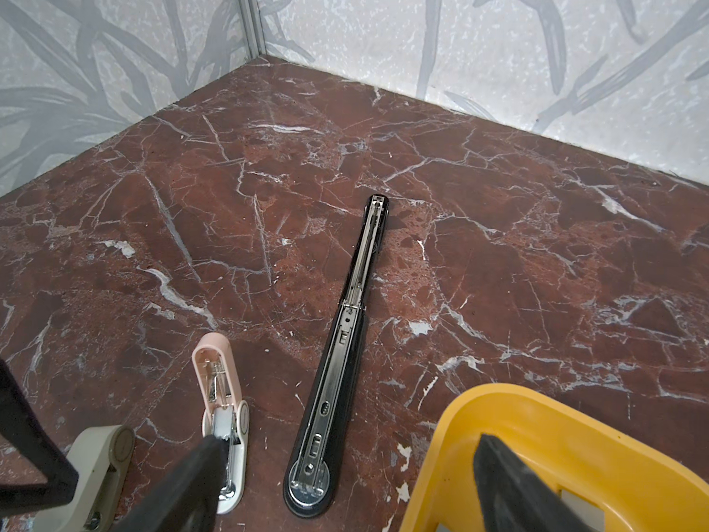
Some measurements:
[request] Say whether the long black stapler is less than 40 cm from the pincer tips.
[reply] yes
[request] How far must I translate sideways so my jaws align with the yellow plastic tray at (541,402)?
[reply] right 12.3 cm
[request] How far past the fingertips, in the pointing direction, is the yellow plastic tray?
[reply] ~7.9 cm
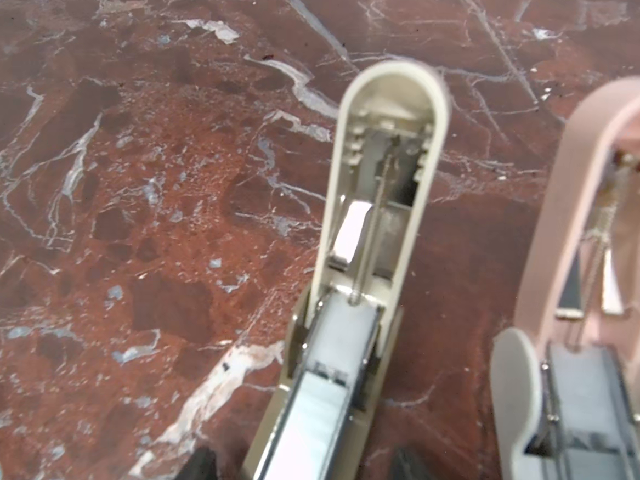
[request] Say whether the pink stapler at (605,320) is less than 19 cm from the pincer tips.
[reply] yes
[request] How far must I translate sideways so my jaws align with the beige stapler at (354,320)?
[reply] right 1.6 cm
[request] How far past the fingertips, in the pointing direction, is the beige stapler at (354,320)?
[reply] ~1.9 cm
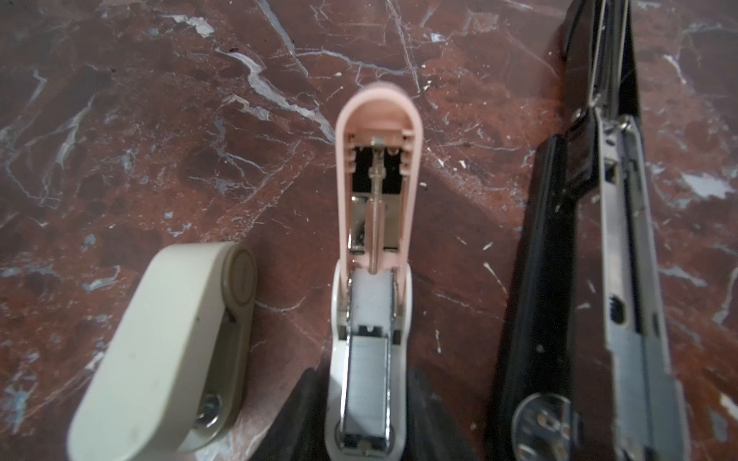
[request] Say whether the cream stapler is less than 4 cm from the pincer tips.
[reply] no
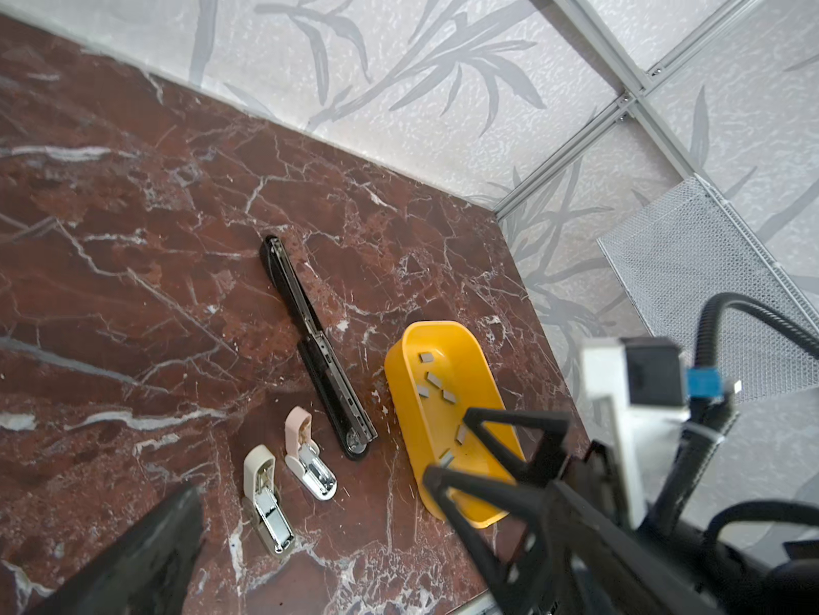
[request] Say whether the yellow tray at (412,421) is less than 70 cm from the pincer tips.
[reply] yes
